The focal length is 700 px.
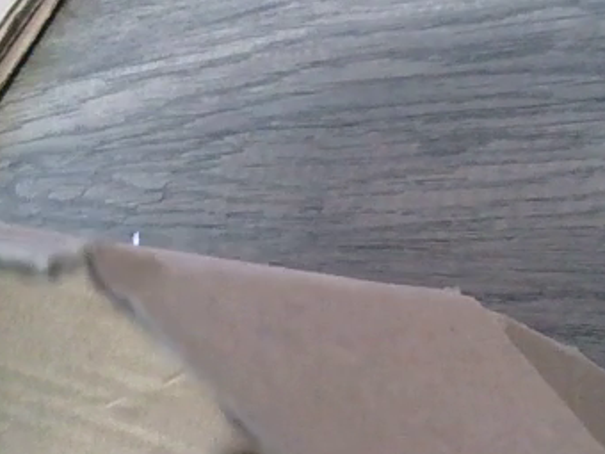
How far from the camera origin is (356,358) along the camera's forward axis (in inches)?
3.55

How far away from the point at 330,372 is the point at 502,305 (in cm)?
11.0

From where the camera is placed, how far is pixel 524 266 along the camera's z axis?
18.7 centimetres

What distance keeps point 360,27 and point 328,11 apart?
1.6 cm

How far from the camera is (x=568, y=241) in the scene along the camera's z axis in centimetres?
18.2

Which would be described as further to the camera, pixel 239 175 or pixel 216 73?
pixel 216 73

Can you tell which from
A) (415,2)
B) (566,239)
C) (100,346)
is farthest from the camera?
(415,2)

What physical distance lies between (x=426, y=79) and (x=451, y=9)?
0.077ft

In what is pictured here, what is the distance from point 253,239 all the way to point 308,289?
0.460 feet

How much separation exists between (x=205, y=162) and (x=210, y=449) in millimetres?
173

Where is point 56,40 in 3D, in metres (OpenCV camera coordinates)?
(-0.114, -0.086, 0.334)

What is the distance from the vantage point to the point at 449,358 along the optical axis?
92 millimetres

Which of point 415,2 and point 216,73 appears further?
point 216,73

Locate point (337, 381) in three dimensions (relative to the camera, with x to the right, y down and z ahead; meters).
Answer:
(0.005, 0.020, 0.088)

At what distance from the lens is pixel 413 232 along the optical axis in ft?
0.68

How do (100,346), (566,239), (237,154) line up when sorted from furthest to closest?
1. (237,154)
2. (566,239)
3. (100,346)

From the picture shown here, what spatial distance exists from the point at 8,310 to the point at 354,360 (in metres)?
0.07

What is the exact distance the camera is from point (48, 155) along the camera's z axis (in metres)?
0.31

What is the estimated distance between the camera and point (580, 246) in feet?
0.59

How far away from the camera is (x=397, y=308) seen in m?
0.10

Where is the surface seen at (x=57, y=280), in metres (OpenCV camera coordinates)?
(-0.043, 0.009, 0.122)

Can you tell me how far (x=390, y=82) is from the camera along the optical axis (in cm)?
22.8

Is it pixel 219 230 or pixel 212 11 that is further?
pixel 212 11
